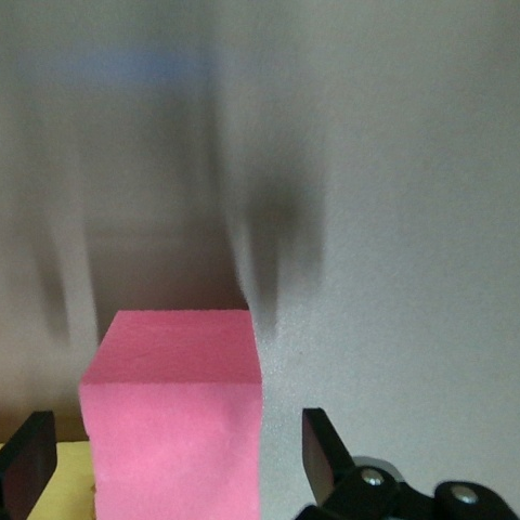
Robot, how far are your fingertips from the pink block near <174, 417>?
Approximately 3.6cm.
